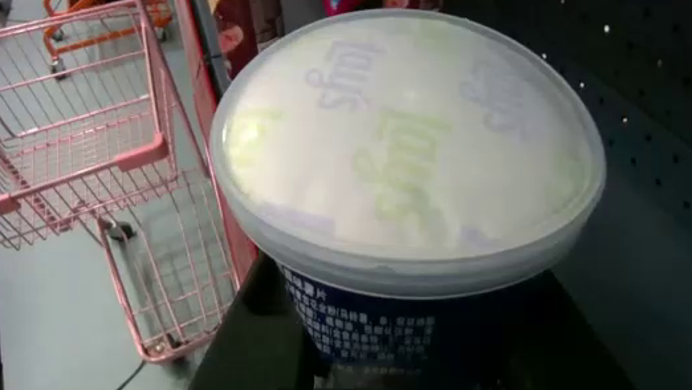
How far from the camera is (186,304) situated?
121.8cm

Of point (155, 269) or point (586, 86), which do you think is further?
point (155, 269)

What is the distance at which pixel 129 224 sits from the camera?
53.93 inches

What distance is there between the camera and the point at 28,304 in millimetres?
1279

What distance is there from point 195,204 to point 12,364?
636 millimetres

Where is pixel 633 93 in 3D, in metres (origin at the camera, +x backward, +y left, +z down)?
(-0.331, -0.221, -0.078)

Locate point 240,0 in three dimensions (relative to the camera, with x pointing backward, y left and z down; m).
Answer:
(-0.356, 0.085, -0.158)

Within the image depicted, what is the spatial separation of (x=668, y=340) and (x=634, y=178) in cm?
13.5

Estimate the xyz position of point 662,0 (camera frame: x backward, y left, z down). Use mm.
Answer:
(-298, -219, -135)

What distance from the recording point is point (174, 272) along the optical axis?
1296 millimetres

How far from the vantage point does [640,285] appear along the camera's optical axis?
0.278m

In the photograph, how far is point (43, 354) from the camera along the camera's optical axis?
3.849ft

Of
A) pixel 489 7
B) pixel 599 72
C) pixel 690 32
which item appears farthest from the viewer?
pixel 489 7

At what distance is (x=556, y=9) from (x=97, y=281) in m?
1.361

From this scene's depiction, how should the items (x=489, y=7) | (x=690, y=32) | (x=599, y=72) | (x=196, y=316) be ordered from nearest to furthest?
(x=690, y=32) < (x=599, y=72) < (x=489, y=7) < (x=196, y=316)

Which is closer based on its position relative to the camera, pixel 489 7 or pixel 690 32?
pixel 690 32

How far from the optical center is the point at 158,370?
1.091 m

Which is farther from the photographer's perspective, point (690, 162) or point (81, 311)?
point (81, 311)

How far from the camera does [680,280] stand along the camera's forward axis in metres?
0.280

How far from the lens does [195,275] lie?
127.6 centimetres

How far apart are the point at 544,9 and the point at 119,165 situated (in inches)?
23.38

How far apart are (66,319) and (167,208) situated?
42.6 centimetres

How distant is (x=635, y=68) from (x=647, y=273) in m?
0.156
